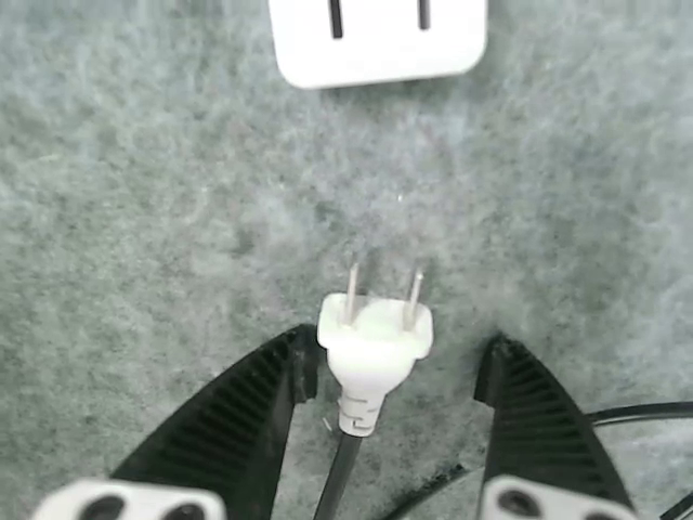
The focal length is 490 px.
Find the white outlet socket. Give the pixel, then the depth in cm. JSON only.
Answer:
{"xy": [380, 48], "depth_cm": 7.1}

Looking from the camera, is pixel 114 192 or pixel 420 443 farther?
pixel 420 443

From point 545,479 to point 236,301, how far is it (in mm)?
73

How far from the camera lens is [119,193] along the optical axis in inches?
4.07

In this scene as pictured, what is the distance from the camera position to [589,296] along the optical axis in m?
0.110

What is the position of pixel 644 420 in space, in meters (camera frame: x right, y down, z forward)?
(0.074, 0.041, 0.126)

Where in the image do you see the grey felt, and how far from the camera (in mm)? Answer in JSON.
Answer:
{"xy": [129, 218], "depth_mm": 106}

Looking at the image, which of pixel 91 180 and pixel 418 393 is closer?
pixel 91 180

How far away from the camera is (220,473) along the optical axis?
0.273ft

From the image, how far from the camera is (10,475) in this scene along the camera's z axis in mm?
143

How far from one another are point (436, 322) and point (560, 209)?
37mm

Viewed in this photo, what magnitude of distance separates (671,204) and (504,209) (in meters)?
0.034

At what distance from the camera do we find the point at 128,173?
0.333ft

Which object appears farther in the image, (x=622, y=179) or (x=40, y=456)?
(x=40, y=456)

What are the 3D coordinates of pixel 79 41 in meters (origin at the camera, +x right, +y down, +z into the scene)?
(-0.051, -0.040, 0.091)

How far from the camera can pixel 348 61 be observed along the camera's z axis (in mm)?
72

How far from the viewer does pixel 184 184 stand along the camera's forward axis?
0.335 ft

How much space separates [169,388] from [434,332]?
0.069m

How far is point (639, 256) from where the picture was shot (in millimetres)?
106
